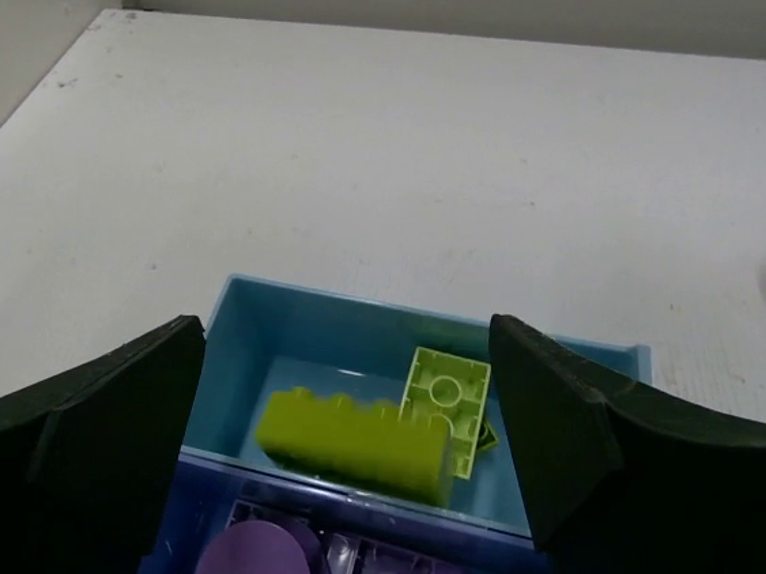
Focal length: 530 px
Q: how far are the fingertips from the light blue end bin at (320, 344)? [mm]
Answer: 106 mm
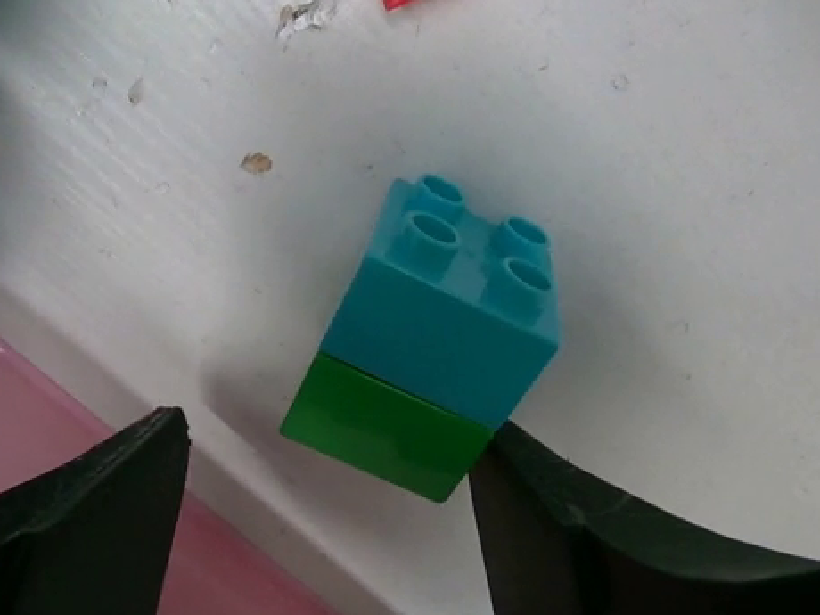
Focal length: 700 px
Q: how far are the fingertips from the teal-on-green lego? [mm]
Answer: 53 mm
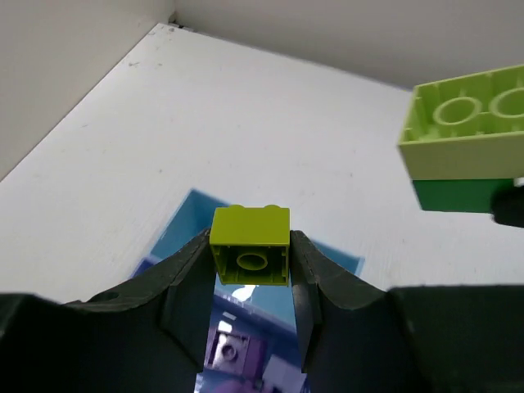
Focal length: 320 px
Q: how far are the fingertips from the purple brick at (228, 349)? [mm]
Answer: 167 mm
